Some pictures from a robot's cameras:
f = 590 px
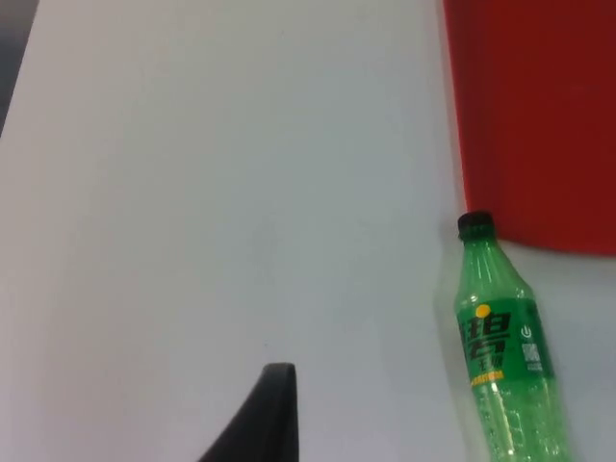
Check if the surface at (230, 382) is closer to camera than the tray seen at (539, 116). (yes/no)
Yes
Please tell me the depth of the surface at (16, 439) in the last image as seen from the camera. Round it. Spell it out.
Forty-five centimetres
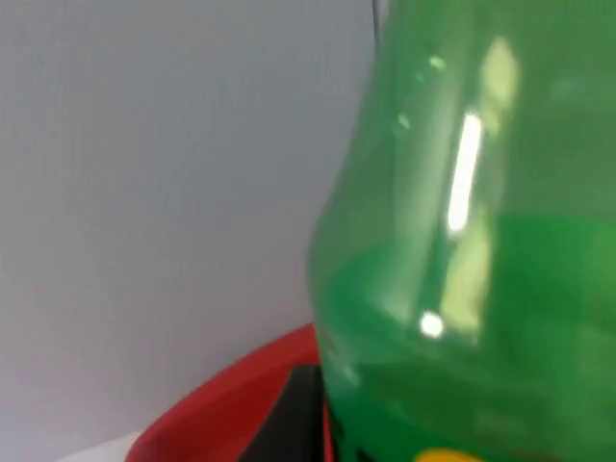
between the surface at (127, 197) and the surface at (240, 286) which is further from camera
The surface at (240, 286)
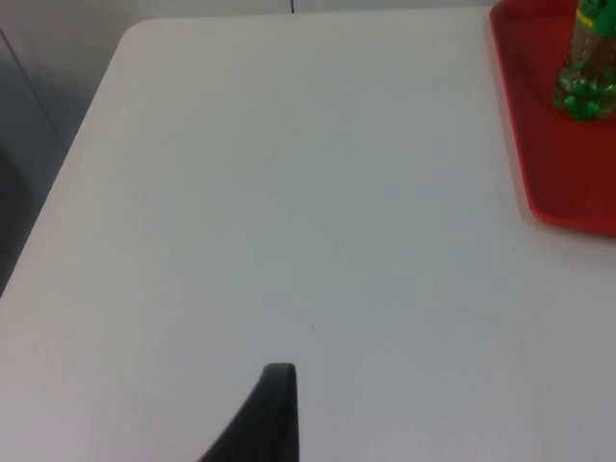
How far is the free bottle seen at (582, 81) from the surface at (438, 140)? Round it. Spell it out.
Fourteen centimetres
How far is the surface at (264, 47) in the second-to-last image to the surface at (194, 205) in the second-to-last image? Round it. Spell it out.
Seven centimetres
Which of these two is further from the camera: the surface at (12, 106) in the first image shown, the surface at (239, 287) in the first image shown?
The surface at (12, 106) in the first image shown
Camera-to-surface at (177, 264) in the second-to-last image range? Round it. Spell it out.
Twenty-six centimetres
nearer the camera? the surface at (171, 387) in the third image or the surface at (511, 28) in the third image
The surface at (171, 387) in the third image
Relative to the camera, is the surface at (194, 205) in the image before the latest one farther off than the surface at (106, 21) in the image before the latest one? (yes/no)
Yes
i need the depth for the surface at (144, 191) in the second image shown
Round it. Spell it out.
Twenty-four centimetres
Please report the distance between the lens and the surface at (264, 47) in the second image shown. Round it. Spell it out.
Twenty-four centimetres
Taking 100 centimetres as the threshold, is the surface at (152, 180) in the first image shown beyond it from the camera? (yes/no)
No
